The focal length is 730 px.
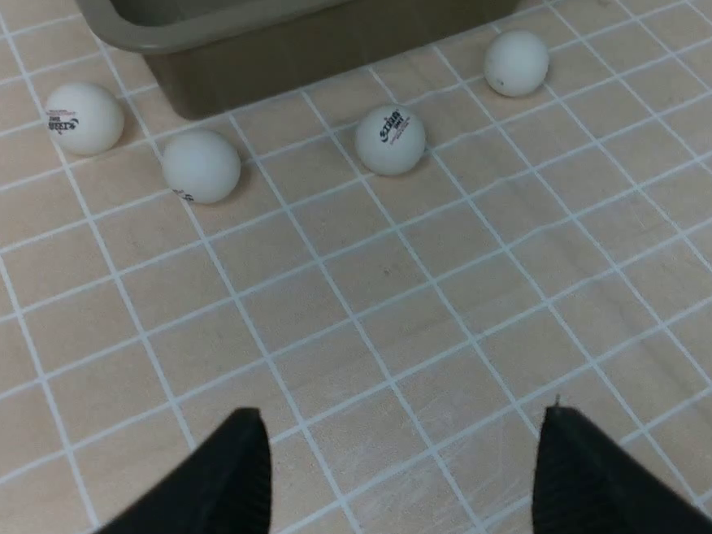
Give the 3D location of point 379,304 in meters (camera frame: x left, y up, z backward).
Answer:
(-0.013, -0.020, -0.382)

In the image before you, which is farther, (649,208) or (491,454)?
(649,208)

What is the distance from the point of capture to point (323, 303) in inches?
14.98

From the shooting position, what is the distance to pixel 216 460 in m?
0.10

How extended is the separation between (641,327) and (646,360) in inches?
0.75

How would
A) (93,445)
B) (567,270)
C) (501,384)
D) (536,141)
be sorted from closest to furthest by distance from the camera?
(93,445), (501,384), (567,270), (536,141)

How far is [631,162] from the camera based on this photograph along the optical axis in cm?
44.3

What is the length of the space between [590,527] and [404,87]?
0.40 metres

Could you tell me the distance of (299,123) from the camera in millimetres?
445

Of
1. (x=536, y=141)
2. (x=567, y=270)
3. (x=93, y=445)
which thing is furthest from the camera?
(x=536, y=141)

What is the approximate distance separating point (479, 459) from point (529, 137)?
20.7 cm

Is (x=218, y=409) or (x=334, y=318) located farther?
(x=334, y=318)

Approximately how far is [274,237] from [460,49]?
7.54 inches

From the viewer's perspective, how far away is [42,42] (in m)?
0.47

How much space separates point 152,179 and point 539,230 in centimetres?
21.9

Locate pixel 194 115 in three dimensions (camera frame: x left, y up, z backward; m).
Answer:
(0.094, 0.088, -0.433)

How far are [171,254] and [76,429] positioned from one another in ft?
0.33

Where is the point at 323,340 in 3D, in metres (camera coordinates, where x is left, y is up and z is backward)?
(0.016, -0.037, -0.369)

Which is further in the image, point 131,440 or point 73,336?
point 73,336

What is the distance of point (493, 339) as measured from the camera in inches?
14.76

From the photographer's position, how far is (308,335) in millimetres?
370

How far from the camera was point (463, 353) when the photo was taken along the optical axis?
0.37 metres

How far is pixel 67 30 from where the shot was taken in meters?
0.48
